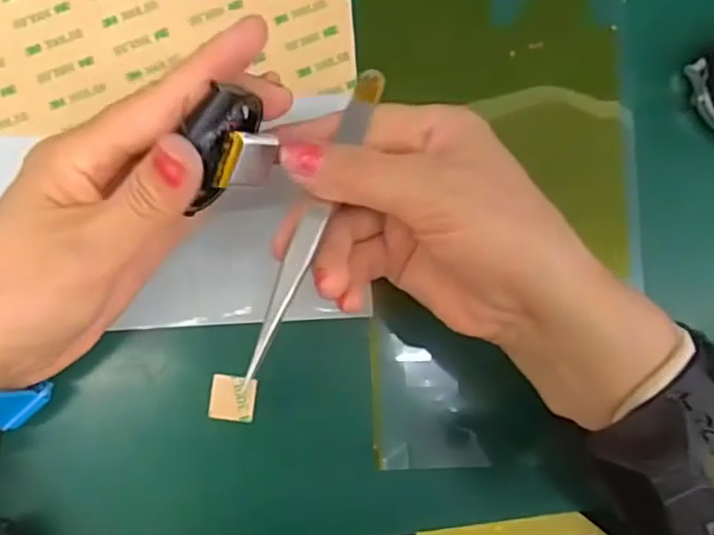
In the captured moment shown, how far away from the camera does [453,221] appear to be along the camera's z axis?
23.5 cm

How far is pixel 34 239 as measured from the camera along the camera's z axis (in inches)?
7.61

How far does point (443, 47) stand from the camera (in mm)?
489

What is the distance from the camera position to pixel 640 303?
0.834 ft

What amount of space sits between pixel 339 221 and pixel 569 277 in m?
0.082

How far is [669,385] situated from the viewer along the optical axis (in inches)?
10.06

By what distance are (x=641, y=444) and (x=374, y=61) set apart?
0.369 metres

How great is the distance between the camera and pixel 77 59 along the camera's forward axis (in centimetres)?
29.2

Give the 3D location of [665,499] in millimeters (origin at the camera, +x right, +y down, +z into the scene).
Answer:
(91, 72, 217)

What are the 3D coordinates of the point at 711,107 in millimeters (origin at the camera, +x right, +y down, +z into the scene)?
(158, -71, 346)

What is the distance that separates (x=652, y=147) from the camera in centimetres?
36.0

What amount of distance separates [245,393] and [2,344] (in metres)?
0.082

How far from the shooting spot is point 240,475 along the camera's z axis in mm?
361

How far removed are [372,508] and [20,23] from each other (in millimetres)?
298

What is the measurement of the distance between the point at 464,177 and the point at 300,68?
11.6 centimetres

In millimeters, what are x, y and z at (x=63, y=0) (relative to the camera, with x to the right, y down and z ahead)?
(-131, -117, 293)

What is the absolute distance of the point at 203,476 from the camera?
0.347 m
